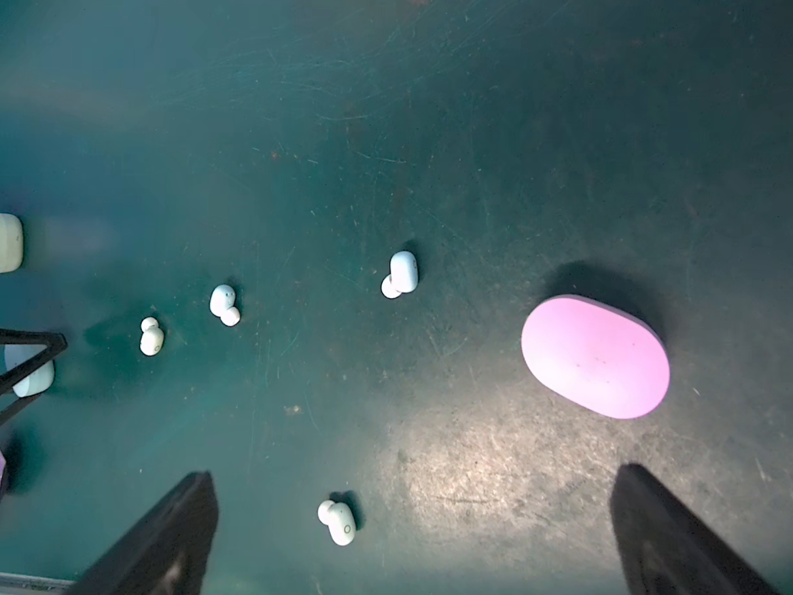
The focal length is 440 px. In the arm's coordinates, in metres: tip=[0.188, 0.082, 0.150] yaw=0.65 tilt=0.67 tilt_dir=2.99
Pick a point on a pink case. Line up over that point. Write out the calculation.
Pink case: pixel (594, 357)
Going straight down, the gripper lands at: (534, 371)
Offset right in the picture ~ 0.024 m
Offset up in the picture ~ 0.009 m
Picture right, in the arm's axes = (cos(yaw), sin(yaw)) = (cos(0.65), sin(0.65)) = (0.796, 0.605)
Picture up, in the arm's axes = (-sin(yaw), cos(yaw)) = (-0.605, 0.796)
Move = offset right * picture right + offset up * picture up = 0.024 * (0.796, 0.605) + 0.009 * (-0.605, 0.796) = (0.014, 0.022) m
Goal = tip + move = (0.188, 0.082) + (0.014, 0.022) = (0.202, 0.104) m
Distance to move = sqrt(0.014**2 + 0.022**2) = 0.026 m
Lined up before moving (within 0.02 m)? 0.026 >= 0.02, so no
